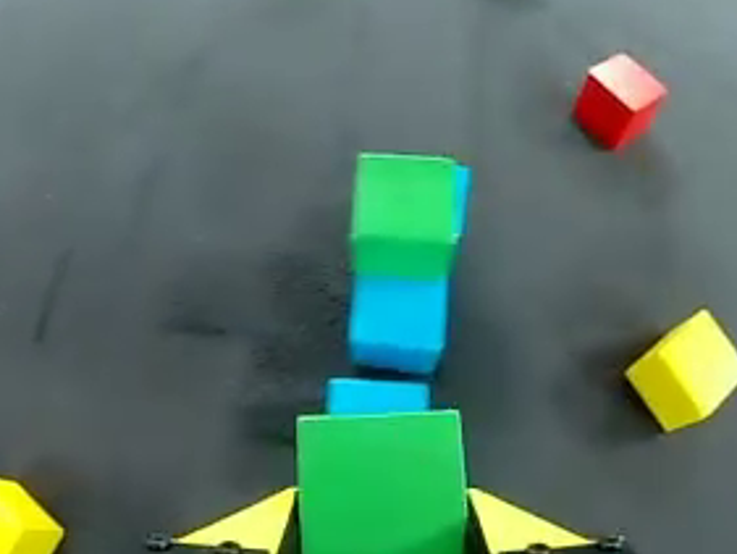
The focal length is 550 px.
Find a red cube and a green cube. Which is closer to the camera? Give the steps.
Red cube: pixel (622, 98), depth ≈ 22.3 cm
Green cube: pixel (384, 479), depth ≈ 9.8 cm
Compare the depths: 9.8 < 22.3
Closer: green cube
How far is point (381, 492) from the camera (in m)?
0.10
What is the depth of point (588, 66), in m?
0.27
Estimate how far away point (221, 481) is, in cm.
18.6
